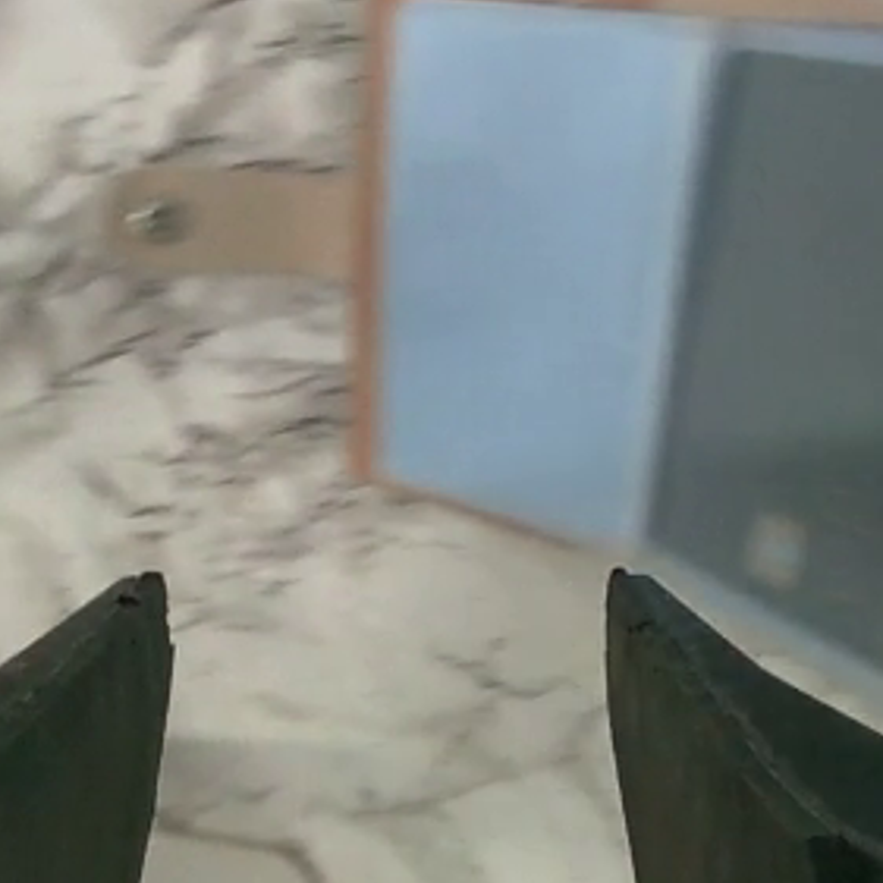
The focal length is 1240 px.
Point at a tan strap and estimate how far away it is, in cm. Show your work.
Position in the image: (180, 218)
Edges: (230, 271), (233, 170)
Apparent size = √((233 − 230)² + (271 − 170)²) = 101 px
Actual size ≈ 2.2 cm
Depth = focal length × actual size / apparent size = 1240 × 2.2 / 101 = 27.0 cm
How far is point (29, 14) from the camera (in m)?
0.301
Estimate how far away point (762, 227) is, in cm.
19.2
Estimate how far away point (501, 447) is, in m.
0.236
